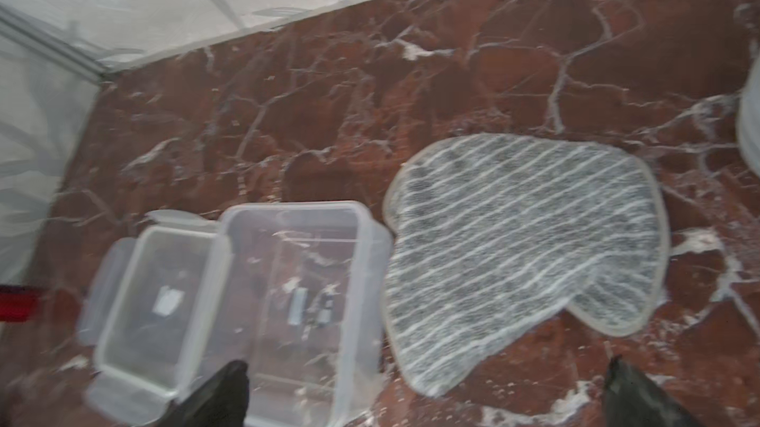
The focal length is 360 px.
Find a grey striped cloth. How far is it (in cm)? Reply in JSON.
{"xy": [529, 228], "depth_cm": 31.5}
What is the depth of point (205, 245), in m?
0.47
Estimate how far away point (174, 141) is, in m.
0.56
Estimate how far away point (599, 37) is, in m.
0.37
